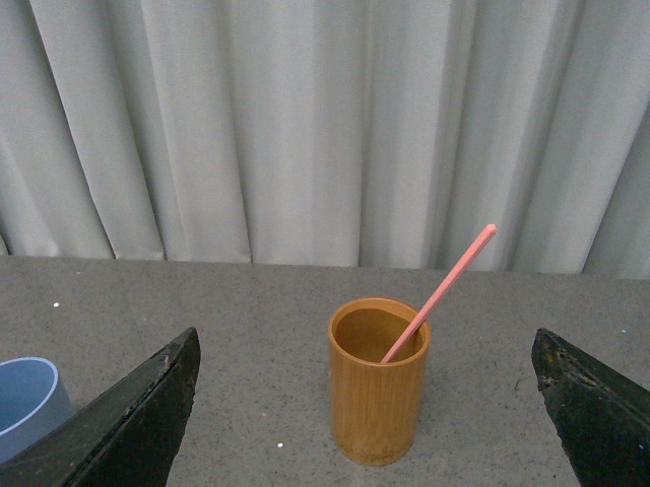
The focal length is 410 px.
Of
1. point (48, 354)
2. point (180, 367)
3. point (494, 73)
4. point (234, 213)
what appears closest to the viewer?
point (180, 367)

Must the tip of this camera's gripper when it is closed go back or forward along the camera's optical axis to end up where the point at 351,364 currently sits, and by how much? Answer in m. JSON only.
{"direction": "forward", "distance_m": 0.203}

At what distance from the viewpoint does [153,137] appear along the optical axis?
57.0 centimetres

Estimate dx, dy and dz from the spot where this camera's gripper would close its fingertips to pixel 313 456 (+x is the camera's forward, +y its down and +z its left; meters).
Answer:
(0.270, 0.169, 0.019)

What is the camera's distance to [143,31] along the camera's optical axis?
19.91 inches

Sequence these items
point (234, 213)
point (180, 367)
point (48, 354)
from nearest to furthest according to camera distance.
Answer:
point (180, 367) → point (48, 354) → point (234, 213)

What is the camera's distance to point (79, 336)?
1.667 ft

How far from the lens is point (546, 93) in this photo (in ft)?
1.696

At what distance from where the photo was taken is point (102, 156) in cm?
55.0

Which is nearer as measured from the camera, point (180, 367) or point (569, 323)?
point (180, 367)

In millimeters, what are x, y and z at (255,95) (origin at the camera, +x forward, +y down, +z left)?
(537, -204, 93)

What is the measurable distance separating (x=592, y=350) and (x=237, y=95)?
55.3cm

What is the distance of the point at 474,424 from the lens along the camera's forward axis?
398 mm

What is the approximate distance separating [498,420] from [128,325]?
1.487 feet

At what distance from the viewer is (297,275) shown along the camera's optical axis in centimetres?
61.7

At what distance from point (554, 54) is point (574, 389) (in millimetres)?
534

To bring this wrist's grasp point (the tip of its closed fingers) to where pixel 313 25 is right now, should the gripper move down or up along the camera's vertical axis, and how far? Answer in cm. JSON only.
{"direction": "up", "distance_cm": 28.2}

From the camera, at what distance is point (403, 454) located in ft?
1.207

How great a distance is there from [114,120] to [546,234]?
0.660m

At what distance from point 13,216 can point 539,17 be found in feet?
2.654

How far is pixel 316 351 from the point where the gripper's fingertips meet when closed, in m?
0.396

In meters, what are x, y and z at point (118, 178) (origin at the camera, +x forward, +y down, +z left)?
(0.571, -0.100, 0.294)

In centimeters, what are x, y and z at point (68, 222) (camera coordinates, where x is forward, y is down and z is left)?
(62.8, -4.0, 40.2)

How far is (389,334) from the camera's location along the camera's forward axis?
1.222 ft

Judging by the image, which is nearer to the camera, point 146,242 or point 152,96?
point 152,96

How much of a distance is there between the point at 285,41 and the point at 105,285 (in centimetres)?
42.9

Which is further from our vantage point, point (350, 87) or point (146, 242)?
point (146, 242)
